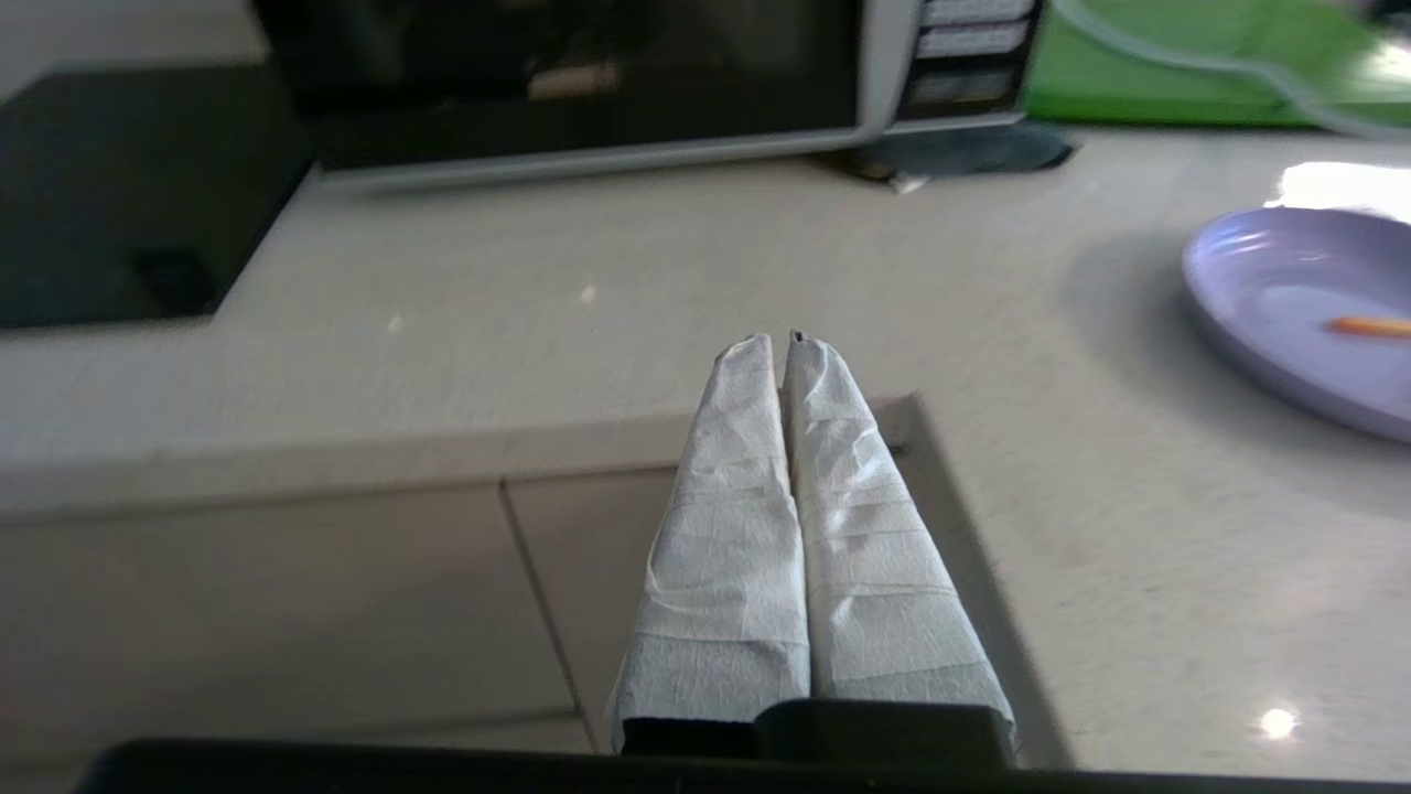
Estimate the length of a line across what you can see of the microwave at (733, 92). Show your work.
True span ≈ 46.3 cm
Edges: (289, 92), (1021, 92)
Apparent span = 1021 - 289 = 732 px
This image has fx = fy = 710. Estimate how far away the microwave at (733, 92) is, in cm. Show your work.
Depth = focal length * true span / apparent span = 710 * 46.3 / 732 = 44.9 cm
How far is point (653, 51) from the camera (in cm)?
42.6
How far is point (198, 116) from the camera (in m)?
0.593
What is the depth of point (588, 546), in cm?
40.9
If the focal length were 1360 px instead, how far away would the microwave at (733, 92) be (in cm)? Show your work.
Depth = focal length * true span / apparent span = 1360 * 46.3 / 732 = 86.0 cm
